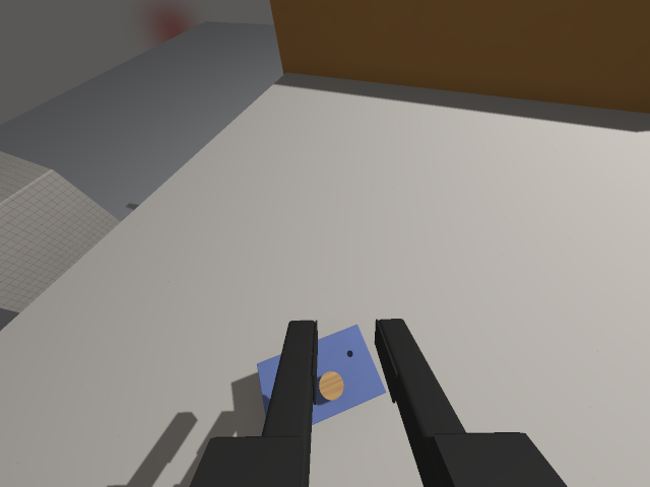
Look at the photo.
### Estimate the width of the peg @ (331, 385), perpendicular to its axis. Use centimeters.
2.1

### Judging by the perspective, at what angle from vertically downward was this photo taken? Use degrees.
33

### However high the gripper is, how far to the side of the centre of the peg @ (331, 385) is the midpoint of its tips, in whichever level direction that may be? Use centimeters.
2.5

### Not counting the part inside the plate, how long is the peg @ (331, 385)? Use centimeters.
1.5

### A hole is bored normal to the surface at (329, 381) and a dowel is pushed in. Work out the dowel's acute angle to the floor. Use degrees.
90

